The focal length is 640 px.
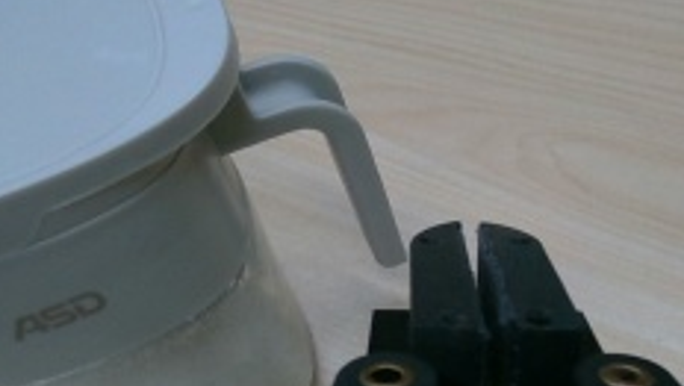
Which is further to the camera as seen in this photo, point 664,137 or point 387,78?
point 387,78

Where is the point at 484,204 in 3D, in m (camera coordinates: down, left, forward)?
(0.004, -0.053, 0.234)

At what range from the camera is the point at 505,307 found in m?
0.08

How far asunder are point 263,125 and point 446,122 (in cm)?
13.9

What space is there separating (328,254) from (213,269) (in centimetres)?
9.4

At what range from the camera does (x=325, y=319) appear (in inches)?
8.43

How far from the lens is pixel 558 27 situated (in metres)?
0.30

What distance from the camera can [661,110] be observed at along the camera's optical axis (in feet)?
0.81

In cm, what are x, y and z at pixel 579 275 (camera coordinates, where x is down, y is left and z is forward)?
(2.7, -7.9, 20.4)

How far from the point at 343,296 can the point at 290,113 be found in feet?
0.29

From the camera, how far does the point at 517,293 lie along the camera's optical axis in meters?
0.08

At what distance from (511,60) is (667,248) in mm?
119

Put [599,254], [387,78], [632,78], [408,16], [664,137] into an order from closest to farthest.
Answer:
1. [599,254]
2. [664,137]
3. [632,78]
4. [387,78]
5. [408,16]

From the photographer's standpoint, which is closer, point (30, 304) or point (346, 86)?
point (30, 304)

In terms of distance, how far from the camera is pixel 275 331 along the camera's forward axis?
0.17m

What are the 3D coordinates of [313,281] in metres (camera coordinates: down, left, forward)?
(0.031, 0.009, 0.226)

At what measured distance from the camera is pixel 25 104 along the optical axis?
0.12 metres

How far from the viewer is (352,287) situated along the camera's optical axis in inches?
8.67

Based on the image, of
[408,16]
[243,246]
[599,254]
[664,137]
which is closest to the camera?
[243,246]

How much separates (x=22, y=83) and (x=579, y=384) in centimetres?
11.2

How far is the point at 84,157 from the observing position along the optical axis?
0.358 ft

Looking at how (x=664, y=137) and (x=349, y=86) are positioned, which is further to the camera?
(x=349, y=86)

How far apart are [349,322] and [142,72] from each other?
11.6 centimetres
